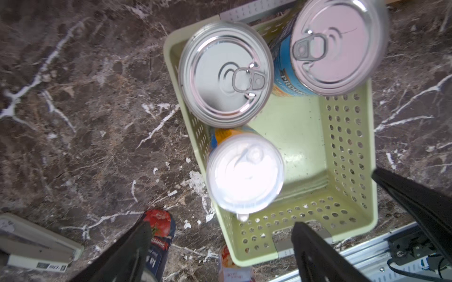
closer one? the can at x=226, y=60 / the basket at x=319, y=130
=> can
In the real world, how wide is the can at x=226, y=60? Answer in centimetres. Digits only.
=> 8.3
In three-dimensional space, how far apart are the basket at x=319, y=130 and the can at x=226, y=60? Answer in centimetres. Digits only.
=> 21.8
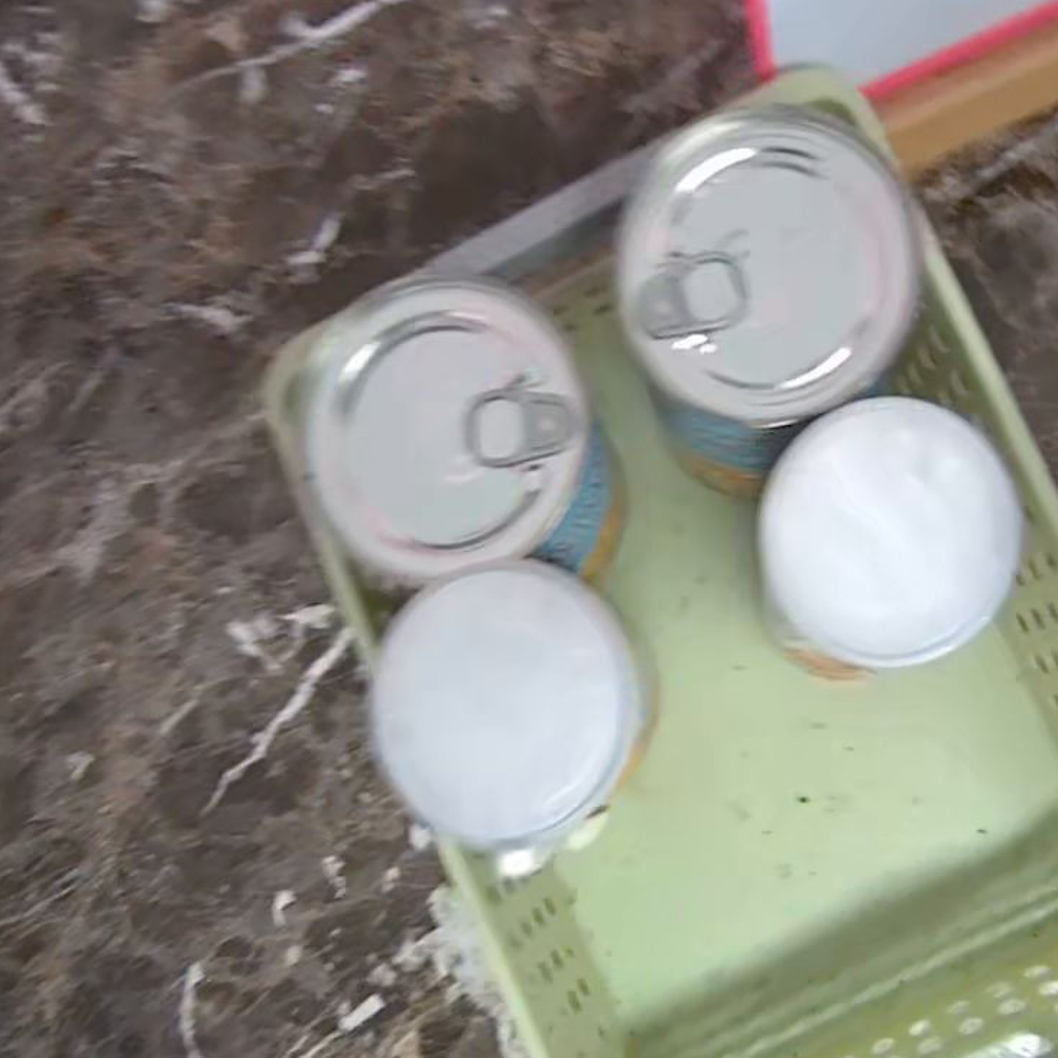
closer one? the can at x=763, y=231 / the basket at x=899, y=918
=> can
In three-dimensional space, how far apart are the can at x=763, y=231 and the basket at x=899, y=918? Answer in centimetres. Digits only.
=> 23.3
